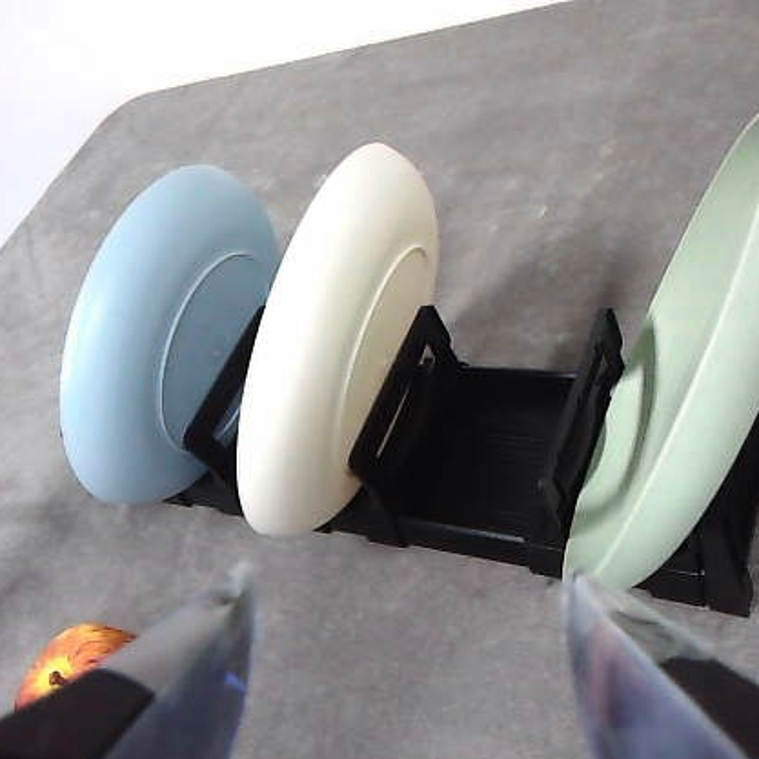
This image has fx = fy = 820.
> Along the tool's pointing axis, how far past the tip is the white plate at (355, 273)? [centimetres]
21.7 centimetres
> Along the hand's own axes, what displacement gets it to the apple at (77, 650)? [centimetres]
left: 18.3 centimetres, down: 20.1 centimetres, forward: 26.3 centimetres
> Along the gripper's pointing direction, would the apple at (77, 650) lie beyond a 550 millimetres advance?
no
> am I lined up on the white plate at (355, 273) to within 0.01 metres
no
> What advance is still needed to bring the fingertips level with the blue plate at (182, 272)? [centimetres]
31.5 centimetres
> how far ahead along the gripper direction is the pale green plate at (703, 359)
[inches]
4.4 inches
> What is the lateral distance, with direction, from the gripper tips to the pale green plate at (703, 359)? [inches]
right: 3.3 inches
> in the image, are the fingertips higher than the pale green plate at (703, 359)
no
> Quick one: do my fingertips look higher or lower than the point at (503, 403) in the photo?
lower
